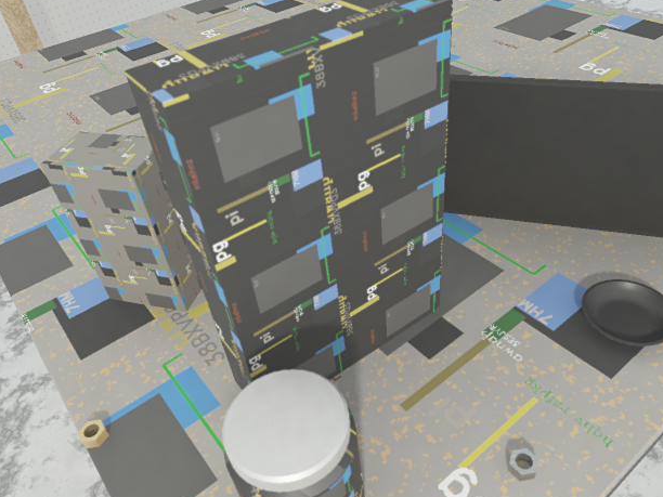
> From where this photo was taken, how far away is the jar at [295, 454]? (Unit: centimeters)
30.9 cm
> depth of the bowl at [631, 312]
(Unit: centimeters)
50.8 cm
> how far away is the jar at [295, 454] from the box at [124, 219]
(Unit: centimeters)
29.2 cm
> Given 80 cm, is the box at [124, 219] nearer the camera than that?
yes
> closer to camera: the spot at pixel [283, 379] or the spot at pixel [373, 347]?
the spot at pixel [283, 379]
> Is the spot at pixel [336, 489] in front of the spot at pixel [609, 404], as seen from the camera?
yes
